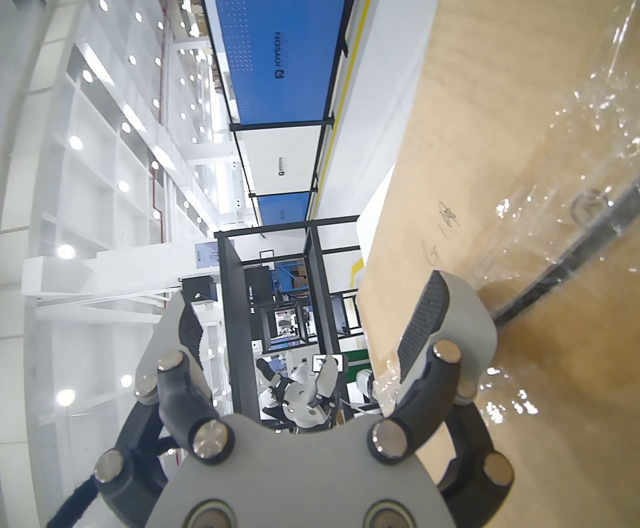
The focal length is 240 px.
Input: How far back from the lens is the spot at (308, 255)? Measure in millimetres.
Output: 1153
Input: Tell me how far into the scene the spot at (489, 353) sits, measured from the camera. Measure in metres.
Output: 0.075
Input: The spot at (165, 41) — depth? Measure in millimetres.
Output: 4470
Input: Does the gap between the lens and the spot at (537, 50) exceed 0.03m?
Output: yep
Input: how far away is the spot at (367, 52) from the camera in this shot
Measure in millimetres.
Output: 1737
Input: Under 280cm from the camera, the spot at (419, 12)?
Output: yep
